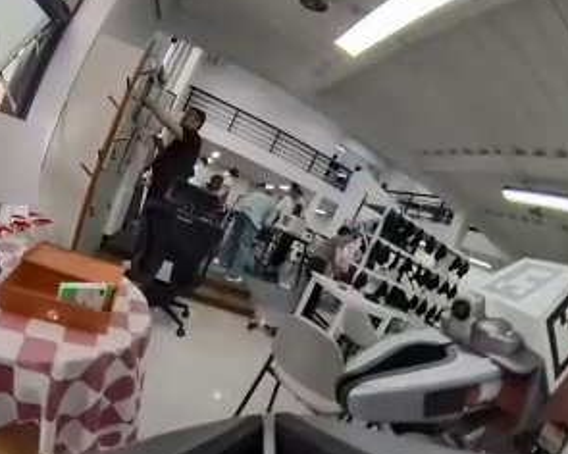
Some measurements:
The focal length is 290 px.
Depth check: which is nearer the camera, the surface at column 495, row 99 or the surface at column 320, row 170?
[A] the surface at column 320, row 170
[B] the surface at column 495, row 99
[B] the surface at column 495, row 99
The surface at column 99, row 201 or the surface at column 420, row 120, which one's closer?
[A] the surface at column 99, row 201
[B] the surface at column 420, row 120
[A] the surface at column 99, row 201
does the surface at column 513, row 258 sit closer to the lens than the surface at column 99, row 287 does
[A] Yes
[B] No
[B] No
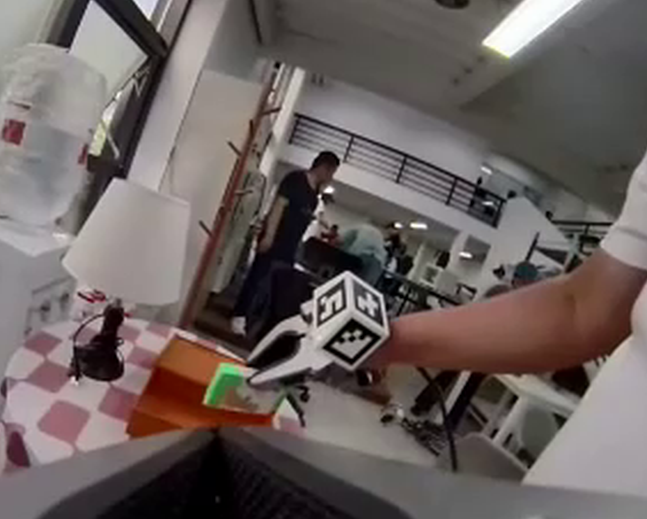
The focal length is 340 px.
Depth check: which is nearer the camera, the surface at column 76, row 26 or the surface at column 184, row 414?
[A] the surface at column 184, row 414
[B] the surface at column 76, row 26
[A] the surface at column 184, row 414
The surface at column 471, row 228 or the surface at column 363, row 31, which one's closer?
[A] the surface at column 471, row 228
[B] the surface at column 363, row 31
[B] the surface at column 363, row 31
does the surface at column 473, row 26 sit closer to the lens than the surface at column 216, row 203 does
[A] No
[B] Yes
[A] No
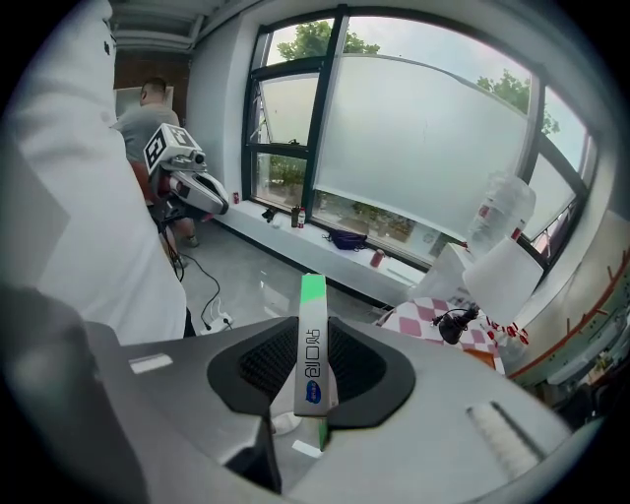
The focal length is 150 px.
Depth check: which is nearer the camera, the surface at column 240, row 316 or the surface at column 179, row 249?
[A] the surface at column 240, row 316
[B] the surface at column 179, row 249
[A] the surface at column 240, row 316
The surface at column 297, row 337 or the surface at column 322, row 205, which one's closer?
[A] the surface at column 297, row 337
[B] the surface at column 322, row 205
[A] the surface at column 297, row 337
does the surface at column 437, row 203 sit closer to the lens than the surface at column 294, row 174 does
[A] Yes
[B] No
[A] Yes
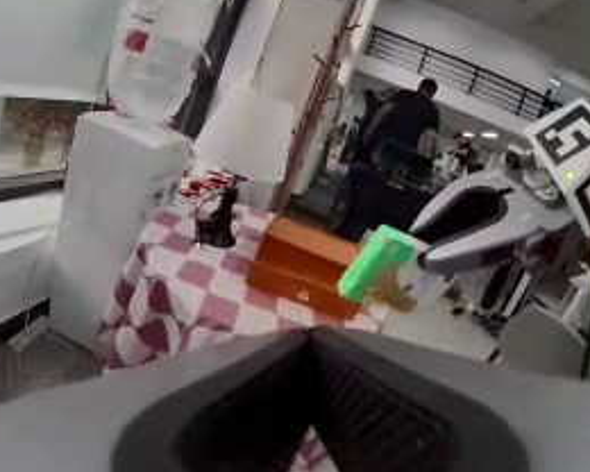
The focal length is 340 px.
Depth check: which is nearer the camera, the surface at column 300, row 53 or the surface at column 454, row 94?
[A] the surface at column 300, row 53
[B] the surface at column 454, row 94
[A] the surface at column 300, row 53
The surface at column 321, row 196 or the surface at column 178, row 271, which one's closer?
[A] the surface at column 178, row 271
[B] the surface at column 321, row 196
[A] the surface at column 178, row 271
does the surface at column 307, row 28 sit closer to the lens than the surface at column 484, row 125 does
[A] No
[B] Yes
[B] Yes
